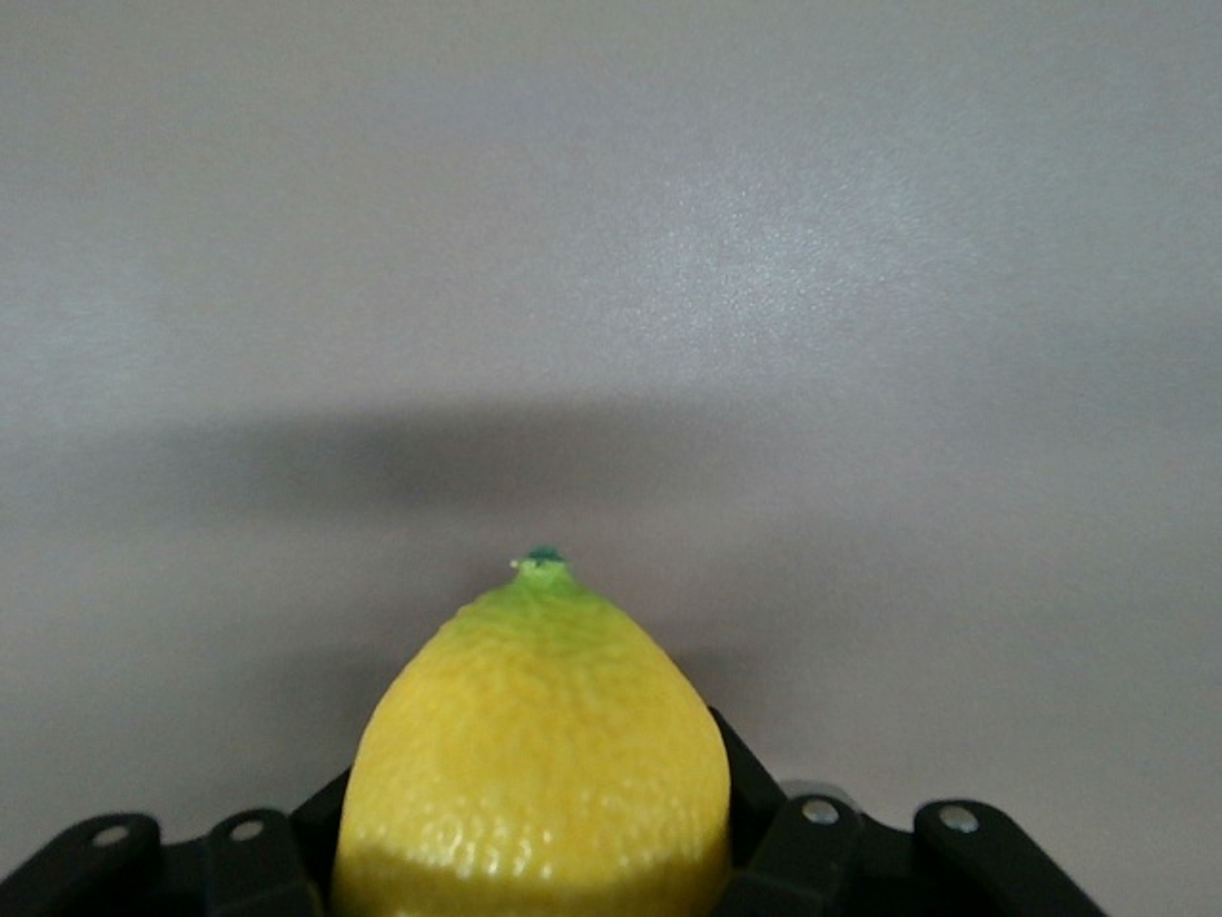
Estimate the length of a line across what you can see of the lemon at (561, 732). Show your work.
Physical size ≈ 5.4 cm
Edge pixels: (365, 732), (718, 732)
Size in the image = 718 - 365 = 353 px
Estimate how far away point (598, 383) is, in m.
0.193
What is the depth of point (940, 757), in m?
0.204
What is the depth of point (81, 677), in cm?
20.6
